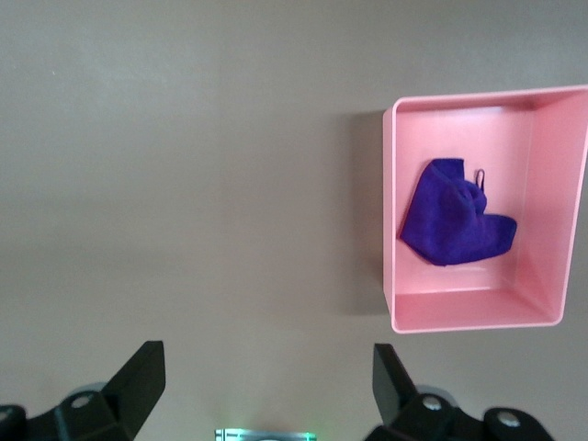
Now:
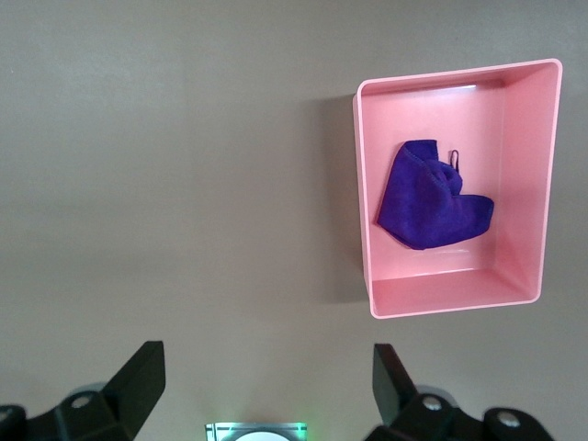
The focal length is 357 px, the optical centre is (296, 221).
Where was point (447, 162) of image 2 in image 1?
[473, 181]
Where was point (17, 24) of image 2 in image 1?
[63, 28]
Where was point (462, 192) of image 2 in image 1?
[486, 211]
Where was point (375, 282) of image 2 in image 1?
[397, 296]
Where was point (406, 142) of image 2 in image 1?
[434, 160]
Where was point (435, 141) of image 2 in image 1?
[462, 160]
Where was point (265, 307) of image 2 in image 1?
[284, 315]
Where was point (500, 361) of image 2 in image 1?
[514, 382]
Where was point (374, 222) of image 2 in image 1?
[397, 237]
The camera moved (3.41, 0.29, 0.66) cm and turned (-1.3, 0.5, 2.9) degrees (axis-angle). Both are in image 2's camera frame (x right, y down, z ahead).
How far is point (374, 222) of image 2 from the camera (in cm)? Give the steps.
Match in image 1: (397, 237)
Lens distortion: small
Without the rotation = (397, 237) rotated by (1.3, -0.5, -2.9) degrees = (394, 224)
Parallax in x = 394 - 374 = 20 px
Pixels from centre = 394 - 296 = 98 px
Depth = (focal length · move right - pixels from centre · move ahead) / parallax = (357 · 3.41 - 98 · 0.66) / 20 = (1217.37 - 64.68) / 20 = 1152.69 / 20 = 57.6 cm
